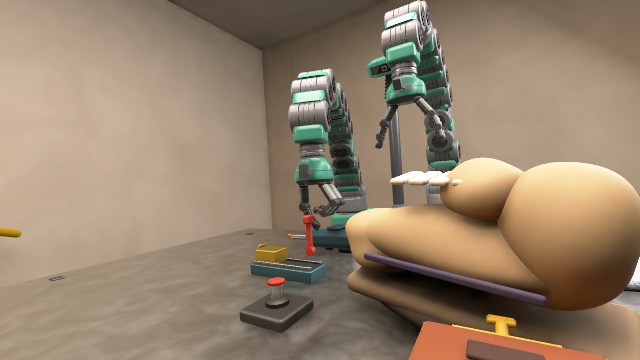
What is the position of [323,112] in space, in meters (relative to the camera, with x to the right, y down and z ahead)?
(0.007, -0.144, 0.589)

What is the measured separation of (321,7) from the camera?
243.2 cm

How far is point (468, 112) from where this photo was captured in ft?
6.856

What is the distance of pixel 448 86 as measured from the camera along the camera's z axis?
98.2 centimetres

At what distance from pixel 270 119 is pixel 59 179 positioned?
6.257ft

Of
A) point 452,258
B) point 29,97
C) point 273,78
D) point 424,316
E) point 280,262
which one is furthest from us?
point 273,78

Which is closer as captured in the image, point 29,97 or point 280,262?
point 280,262

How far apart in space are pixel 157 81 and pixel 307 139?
2.058m

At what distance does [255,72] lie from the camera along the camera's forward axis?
3.040m

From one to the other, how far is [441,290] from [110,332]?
459mm

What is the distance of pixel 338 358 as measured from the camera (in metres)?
0.302

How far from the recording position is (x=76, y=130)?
1.678m

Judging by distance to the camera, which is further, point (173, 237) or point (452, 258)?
point (173, 237)

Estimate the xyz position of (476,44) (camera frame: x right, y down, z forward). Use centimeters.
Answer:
(116.4, -100.8, 205.2)

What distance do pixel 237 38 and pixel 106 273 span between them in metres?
2.758

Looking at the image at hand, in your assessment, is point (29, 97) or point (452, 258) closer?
point (452, 258)

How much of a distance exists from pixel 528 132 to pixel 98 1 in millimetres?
3018

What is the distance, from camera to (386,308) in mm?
410

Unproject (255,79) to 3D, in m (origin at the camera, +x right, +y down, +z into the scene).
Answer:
(-0.709, -1.105, 3.034)

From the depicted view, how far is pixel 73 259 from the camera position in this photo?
5.352 ft

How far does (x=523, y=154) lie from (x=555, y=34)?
79.9 centimetres

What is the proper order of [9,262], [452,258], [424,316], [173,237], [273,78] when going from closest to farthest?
1. [452,258]
2. [424,316]
3. [9,262]
4. [173,237]
5. [273,78]

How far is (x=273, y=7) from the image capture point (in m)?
2.391
